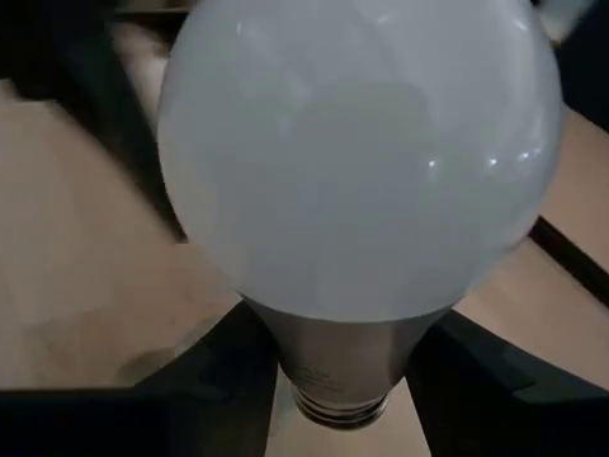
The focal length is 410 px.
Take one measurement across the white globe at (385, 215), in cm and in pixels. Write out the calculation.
Physical span: about 5.7 cm
Edge pixels: (178, 215), (537, 215)
Apparent span = 537 - 178 = 359 px
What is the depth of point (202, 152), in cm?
6.0
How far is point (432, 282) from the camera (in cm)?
6.1
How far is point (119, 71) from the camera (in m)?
0.121
